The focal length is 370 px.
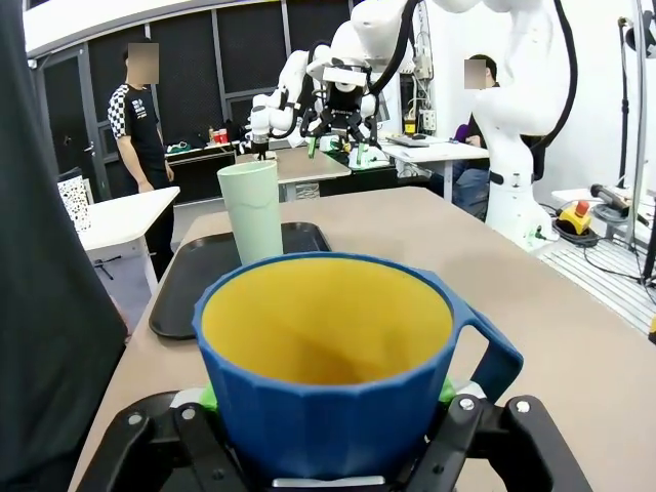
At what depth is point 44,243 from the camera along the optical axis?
12.50 inches

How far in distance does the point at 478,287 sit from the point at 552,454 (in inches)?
16.32

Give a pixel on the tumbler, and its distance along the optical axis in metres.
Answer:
(251, 213), 0.510 metres

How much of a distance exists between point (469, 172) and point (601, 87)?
123.7 cm

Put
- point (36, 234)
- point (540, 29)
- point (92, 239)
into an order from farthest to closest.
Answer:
point (92, 239), point (540, 29), point (36, 234)

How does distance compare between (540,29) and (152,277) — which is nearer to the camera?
(540,29)

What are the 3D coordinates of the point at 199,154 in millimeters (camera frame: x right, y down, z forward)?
(-1391, -1071, 3810)

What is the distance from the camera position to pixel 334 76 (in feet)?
2.031

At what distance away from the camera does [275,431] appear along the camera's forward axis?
7.9cm

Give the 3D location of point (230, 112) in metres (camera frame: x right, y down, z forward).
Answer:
(-1.204, -1.747, 4.313)

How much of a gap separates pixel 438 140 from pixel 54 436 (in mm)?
2526

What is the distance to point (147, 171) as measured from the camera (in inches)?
79.88

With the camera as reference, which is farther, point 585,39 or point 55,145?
point 55,145

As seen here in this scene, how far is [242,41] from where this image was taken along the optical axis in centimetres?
400.3

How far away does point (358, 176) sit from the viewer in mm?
1855

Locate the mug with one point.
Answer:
(338,379)

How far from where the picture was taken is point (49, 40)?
3.213 m

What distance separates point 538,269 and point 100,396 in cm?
60.0

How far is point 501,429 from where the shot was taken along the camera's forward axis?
89mm
